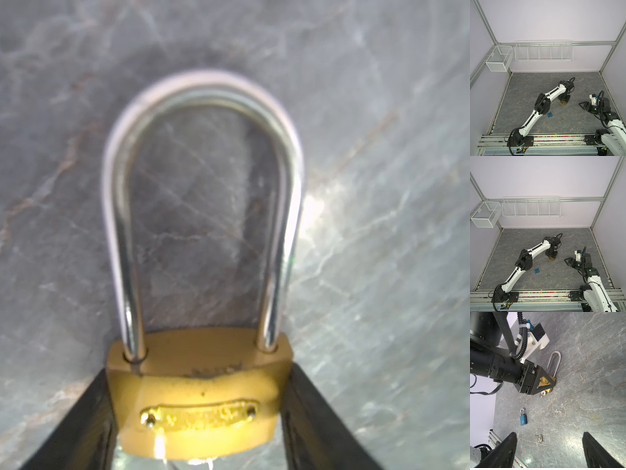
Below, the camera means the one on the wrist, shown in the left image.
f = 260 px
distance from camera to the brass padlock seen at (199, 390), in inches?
2.9 inches
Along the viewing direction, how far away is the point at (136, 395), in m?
0.073 meters
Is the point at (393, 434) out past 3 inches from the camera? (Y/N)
Y
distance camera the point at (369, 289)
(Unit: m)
0.093 meters
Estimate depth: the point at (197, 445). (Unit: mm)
80 millimeters
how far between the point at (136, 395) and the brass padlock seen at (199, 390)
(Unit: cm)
1.8 centimeters
